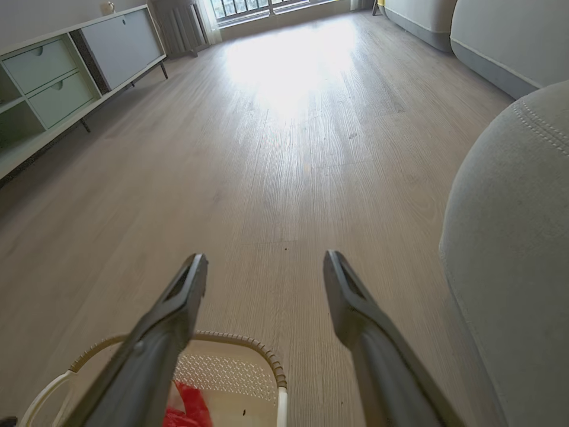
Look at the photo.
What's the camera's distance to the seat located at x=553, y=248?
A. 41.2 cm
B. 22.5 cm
B. 22.5 cm
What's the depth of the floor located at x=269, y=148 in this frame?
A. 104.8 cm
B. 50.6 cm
A. 104.8 cm
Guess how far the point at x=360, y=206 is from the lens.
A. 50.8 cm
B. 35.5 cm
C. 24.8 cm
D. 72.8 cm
D. 72.8 cm
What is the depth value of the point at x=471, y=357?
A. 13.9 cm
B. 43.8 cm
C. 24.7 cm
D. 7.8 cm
B. 43.8 cm
